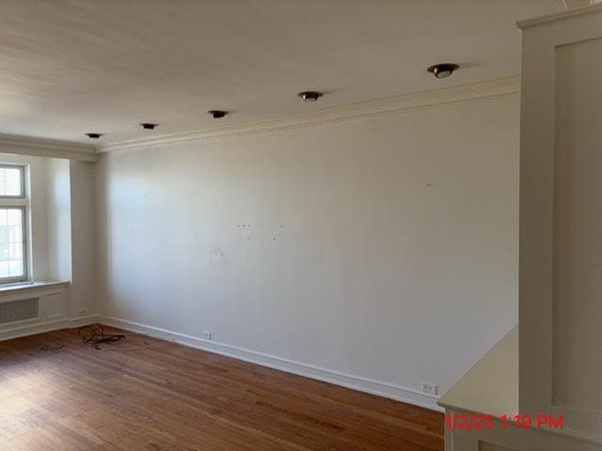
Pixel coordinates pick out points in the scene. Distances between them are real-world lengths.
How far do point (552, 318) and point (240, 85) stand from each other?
2.46 m

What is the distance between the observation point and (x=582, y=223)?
4.32 feet

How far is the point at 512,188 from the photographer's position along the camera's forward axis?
309cm

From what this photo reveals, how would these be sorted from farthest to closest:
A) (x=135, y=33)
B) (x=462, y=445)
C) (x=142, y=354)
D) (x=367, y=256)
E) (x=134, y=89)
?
1. (x=142, y=354)
2. (x=367, y=256)
3. (x=134, y=89)
4. (x=135, y=33)
5. (x=462, y=445)

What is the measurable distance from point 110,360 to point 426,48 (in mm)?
4346

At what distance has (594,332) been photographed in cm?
130

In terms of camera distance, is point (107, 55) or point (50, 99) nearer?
point (107, 55)

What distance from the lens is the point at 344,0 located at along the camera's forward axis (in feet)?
5.97

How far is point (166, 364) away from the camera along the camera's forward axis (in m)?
4.57

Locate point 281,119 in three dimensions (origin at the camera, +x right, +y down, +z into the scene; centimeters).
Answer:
(-18, -101, 416)

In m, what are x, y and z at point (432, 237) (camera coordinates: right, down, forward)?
(1.03, 0.09, 3.44)

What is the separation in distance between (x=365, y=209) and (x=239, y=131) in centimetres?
165

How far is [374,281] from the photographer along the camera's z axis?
374 cm

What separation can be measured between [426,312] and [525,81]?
2439 millimetres

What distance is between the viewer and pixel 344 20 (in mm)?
2021

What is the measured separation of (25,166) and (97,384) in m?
3.60

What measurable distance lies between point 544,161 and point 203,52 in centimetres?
183

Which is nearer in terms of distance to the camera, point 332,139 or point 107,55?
point 107,55

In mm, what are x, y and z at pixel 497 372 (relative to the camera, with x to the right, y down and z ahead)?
(810, 608, 1809)

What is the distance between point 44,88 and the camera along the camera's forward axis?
10.1 feet

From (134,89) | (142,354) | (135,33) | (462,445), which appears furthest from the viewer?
(142,354)

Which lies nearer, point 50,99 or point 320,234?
point 50,99

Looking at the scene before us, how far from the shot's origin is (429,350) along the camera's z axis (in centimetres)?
350
